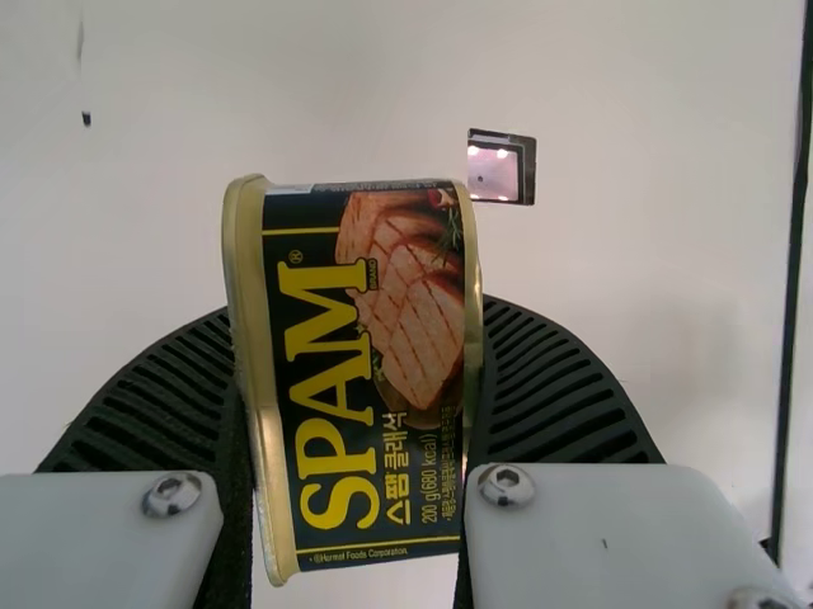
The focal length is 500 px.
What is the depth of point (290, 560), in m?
0.10
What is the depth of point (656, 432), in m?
0.47
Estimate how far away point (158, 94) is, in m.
0.26
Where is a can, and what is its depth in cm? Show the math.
Pixel: (369, 381)
Edges: (343, 184), (379, 563)
Span in the image = sqrt((379 - 343)^2 + (563 - 184)^2) = 381 px
Actual span ≈ 8.0 cm
Depth = focal length * actual span / span in the image = 500 * 8.0 / 381 = 10.5 cm
